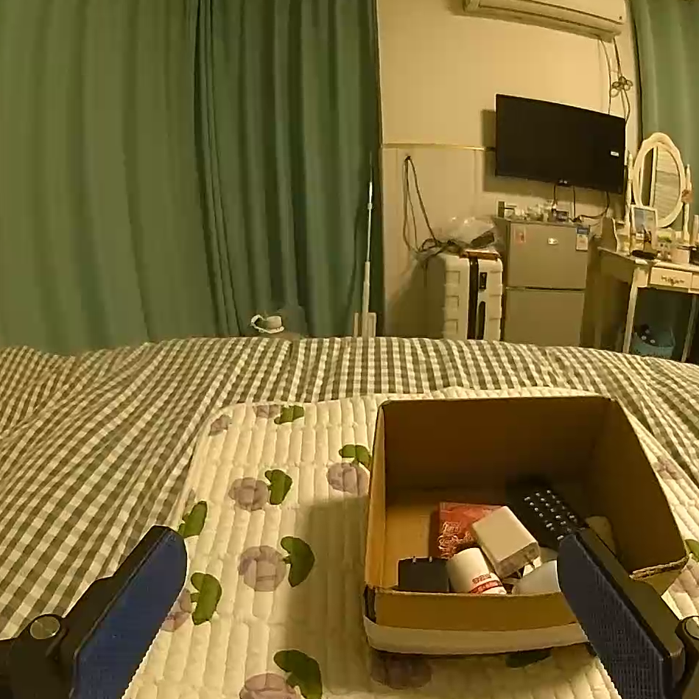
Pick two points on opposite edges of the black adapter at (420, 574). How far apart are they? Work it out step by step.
Real span: about 3.7 cm
Edges: (397, 574), (447, 576)
Span in pixels = sqrt((447 - 397)^2 + (576 - 574)^2) = 50 px
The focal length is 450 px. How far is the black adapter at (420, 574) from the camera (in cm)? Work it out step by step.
Depth = focal length * real span / span in pixels = 450 * 3.7 / 50 = 33.3 cm
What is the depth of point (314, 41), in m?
1.740
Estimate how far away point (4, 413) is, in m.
0.554
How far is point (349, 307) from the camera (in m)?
2.353
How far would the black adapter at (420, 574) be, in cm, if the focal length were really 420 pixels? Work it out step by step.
Depth = focal length * real span / span in pixels = 420 * 3.7 / 50 = 31.1 cm
